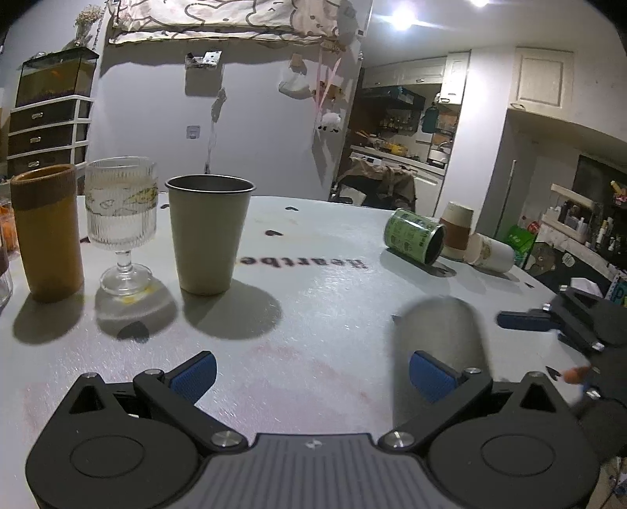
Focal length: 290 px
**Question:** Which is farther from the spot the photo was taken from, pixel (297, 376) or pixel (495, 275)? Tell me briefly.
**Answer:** Out of pixel (297, 376) and pixel (495, 275), the one further from the camera is pixel (495, 275).

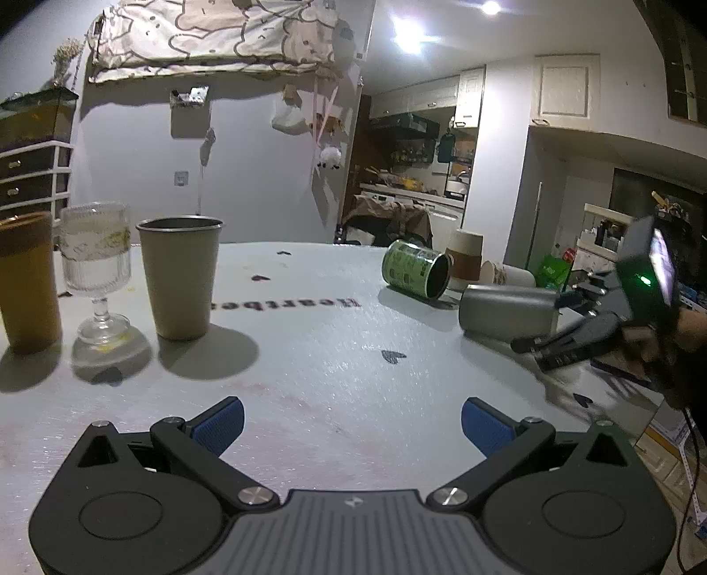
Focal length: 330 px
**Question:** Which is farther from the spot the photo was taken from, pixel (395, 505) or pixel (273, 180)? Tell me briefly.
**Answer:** Out of pixel (395, 505) and pixel (273, 180), the one further from the camera is pixel (273, 180).

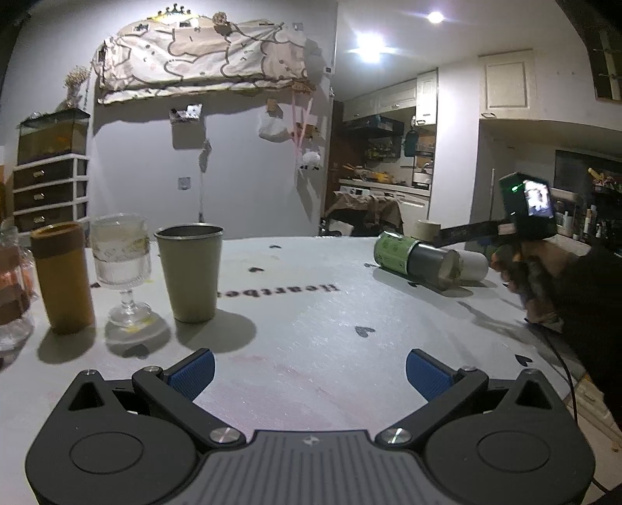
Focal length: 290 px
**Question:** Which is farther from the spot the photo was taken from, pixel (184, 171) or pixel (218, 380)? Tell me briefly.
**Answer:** Out of pixel (184, 171) and pixel (218, 380), the one further from the camera is pixel (184, 171).

